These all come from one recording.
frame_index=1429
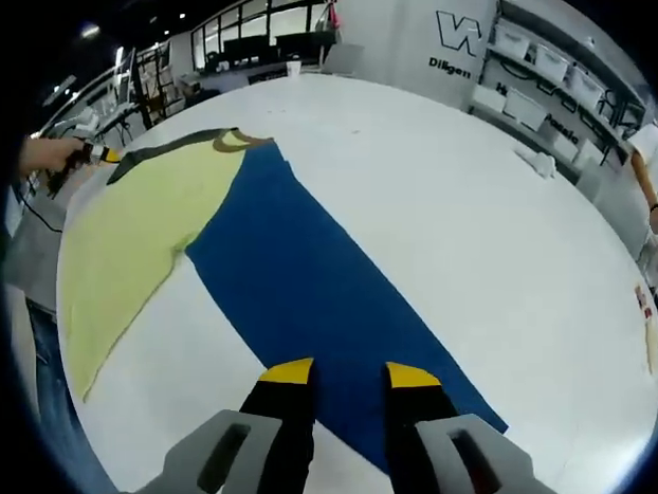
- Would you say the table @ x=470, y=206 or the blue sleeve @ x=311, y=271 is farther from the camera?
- the table
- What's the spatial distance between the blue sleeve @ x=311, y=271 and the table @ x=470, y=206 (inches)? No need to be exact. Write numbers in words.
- nine inches
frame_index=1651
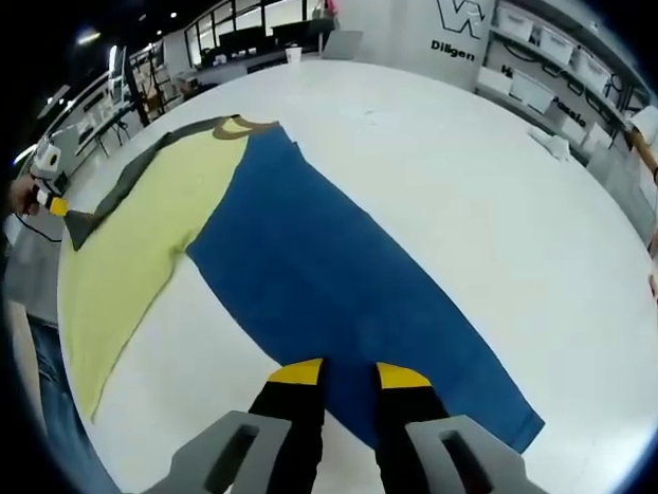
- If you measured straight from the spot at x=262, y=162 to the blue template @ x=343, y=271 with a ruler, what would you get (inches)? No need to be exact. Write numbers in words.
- six inches
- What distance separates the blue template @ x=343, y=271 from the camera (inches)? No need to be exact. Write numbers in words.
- six inches
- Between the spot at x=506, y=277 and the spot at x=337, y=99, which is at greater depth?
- the spot at x=337, y=99
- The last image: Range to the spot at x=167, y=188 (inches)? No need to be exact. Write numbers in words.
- nine inches
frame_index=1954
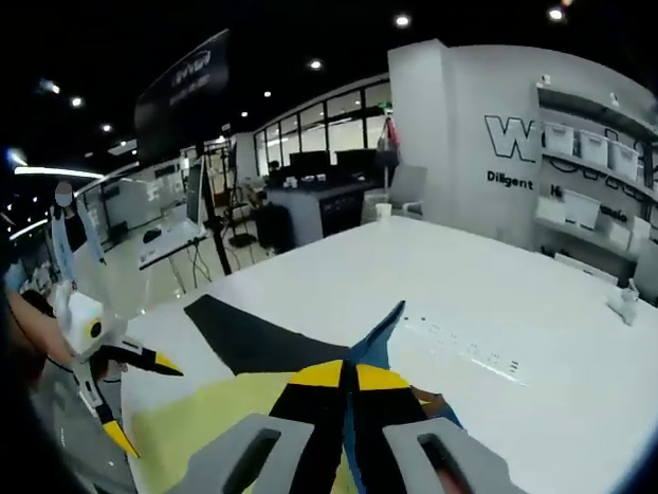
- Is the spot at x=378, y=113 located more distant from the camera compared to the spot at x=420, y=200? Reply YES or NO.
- YES
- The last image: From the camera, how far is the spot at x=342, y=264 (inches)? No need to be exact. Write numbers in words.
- twenty-five inches
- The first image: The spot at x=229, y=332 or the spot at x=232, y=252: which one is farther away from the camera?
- the spot at x=232, y=252
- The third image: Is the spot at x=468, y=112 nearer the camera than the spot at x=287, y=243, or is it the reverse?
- the spot at x=468, y=112
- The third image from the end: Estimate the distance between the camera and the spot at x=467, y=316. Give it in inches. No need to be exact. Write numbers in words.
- six inches
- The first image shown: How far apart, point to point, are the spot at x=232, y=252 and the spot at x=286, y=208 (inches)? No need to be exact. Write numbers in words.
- three inches
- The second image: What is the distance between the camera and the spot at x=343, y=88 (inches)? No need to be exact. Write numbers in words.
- sixteen inches
